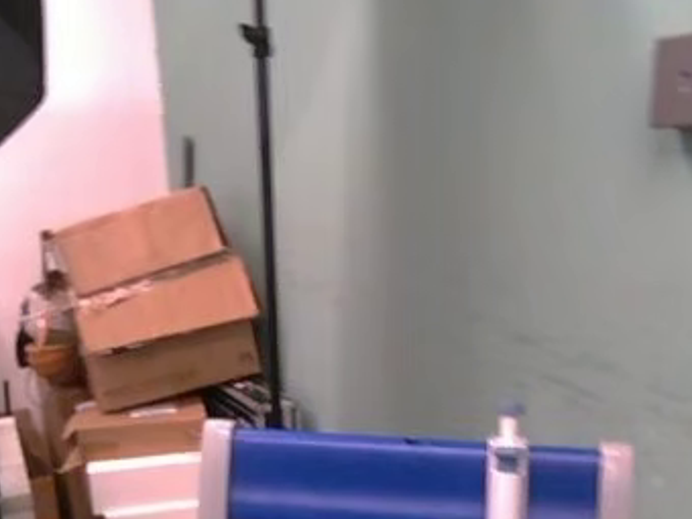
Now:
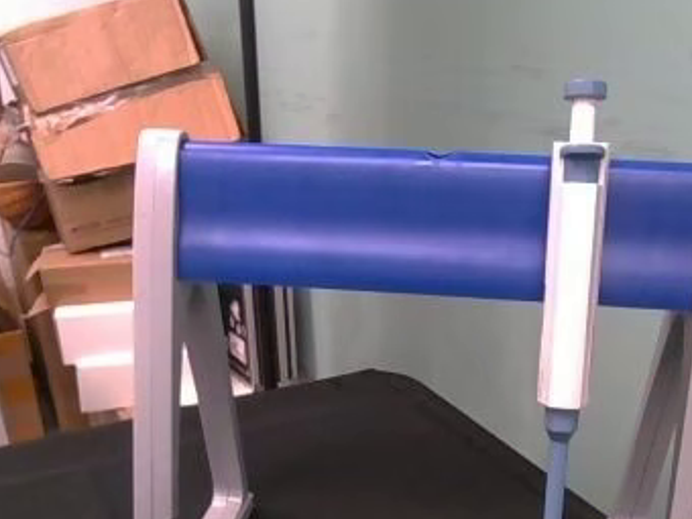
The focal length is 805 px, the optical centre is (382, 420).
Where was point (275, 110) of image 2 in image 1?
[288, 289]
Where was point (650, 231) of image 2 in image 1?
[559, 497]
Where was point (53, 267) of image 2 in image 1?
[88, 427]
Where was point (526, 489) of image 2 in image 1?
out of view
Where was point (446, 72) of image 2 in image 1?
[434, 280]
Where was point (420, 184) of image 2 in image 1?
[400, 462]
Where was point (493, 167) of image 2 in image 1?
[450, 452]
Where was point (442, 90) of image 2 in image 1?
[431, 294]
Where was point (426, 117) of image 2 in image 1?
[418, 313]
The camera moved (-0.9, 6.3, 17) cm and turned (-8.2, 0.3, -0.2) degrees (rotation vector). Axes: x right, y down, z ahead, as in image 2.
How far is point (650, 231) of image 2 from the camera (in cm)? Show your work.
Same point in image 1: (559, 497)
Lens distortion: small
With the camera's turn undone = (559, 497) rotated by (8.2, -0.3, 0.2) degrees = (554, 382)
Disparity in y = 382 - 231 = 151 px
Pixels from centre = 382 - 420 = -38 px
Depth = (focal length × move down - pixels from centre × move ahead) / disparity = (805 × 6.3 - (-38) × 17) / 151 = (5071.5 - (-646)) / 151 = 5717.5 / 151 = 37.9 cm
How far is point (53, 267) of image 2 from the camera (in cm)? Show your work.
Same point in image 1: (88, 427)
Lens distortion: small
With the camera's turn undone = (88, 427) rotated by (8.2, -0.3, 0.2) degrees = (81, 310)
Disparity in y = 310 - 267 = 43 px
Pixels from centre = 310 - 420 = -110 px
Depth = (focal length × move down - pixels from centre × move ahead) / disparity = (805 × 6.3 - (-110) × 17) / 43 = (5071.5 - (-1870)) / 43 = 6941.5 / 43 = 161.4 cm
